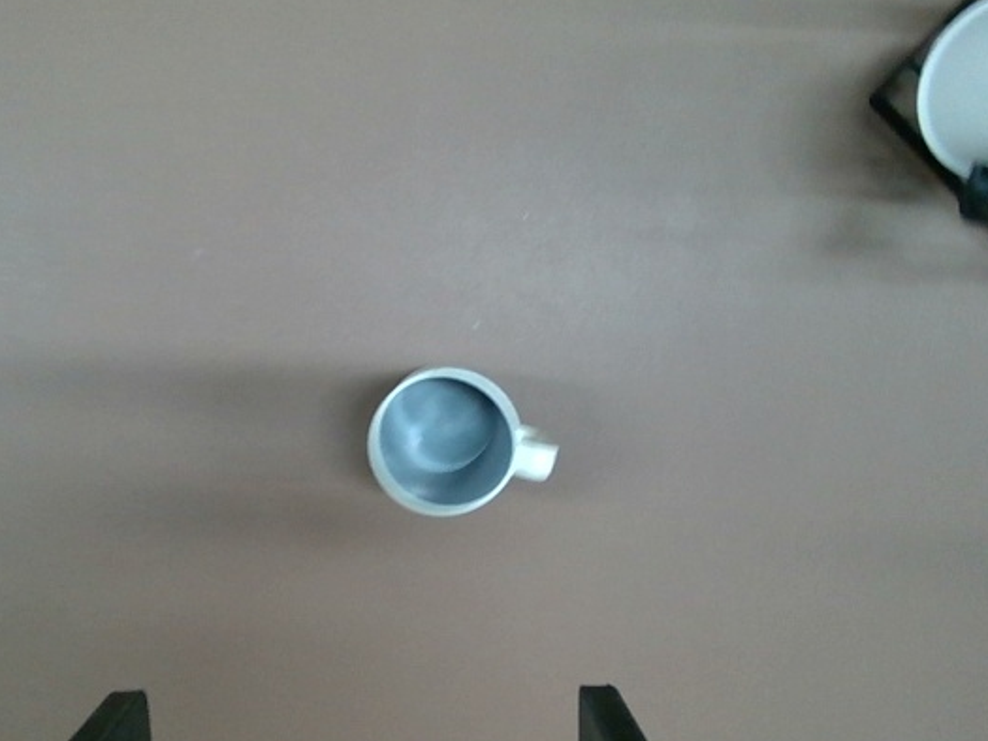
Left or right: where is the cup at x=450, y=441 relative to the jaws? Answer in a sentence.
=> The lateral correction needed for the cup at x=450, y=441 is to the right.
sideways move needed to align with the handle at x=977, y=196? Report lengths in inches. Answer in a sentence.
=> The lateral move that lines the hand up with the handle at x=977, y=196 is 12.4 inches to the right.
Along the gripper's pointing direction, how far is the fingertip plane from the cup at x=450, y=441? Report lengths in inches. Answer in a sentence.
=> Projected onto the approach axis, the distance from the fingertips to the cup at x=450, y=441 comes to 13.2 inches.
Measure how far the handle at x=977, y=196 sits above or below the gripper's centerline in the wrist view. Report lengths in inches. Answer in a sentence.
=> Relative to where the jaws point in the wrist view, the handle at x=977, y=196 is 6.3 inches up.
